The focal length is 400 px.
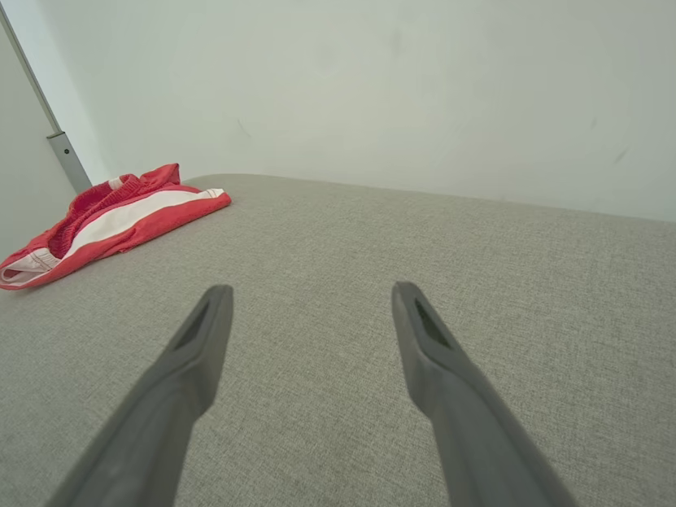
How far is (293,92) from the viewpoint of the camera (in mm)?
643

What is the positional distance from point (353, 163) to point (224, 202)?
257mm

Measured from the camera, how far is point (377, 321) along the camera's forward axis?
25.0 cm

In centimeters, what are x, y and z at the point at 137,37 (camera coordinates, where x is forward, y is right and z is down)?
(77.4, -38.4, -41.4)

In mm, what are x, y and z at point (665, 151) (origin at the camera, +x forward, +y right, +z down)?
(424, 343, -107)

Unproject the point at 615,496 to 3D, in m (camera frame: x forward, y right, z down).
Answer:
(0.148, 0.110, 0.095)

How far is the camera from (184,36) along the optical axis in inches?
27.91

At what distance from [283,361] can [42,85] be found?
1.05m

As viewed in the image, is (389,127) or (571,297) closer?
(571,297)

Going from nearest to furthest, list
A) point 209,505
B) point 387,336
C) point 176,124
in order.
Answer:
1. point 209,505
2. point 387,336
3. point 176,124

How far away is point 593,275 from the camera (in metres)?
0.26

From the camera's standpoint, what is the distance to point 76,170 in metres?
0.99

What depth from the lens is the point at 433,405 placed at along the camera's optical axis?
80mm

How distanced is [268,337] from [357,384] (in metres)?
0.07

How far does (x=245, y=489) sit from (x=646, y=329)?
22.7cm

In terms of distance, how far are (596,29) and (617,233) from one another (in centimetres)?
23.4

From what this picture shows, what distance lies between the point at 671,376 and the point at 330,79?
0.54 metres

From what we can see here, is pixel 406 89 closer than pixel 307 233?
No

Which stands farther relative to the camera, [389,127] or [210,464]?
[389,127]

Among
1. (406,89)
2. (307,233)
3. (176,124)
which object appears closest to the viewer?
(307,233)

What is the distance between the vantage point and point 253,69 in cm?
66.5

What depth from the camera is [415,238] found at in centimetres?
33.3

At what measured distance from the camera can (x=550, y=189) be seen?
501 mm
